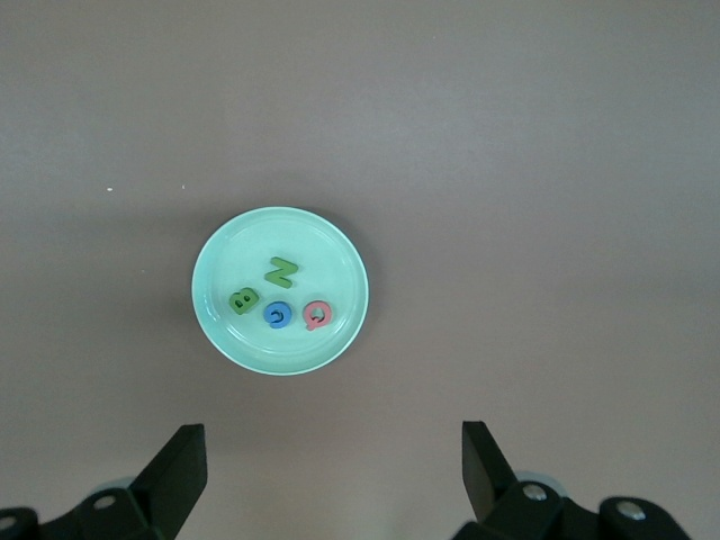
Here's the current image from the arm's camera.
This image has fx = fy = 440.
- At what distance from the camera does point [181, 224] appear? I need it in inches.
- 19.5 in
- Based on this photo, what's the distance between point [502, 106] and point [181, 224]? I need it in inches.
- 15.1 in
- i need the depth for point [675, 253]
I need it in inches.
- 20.8 in
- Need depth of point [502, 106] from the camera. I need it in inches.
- 18.9 in
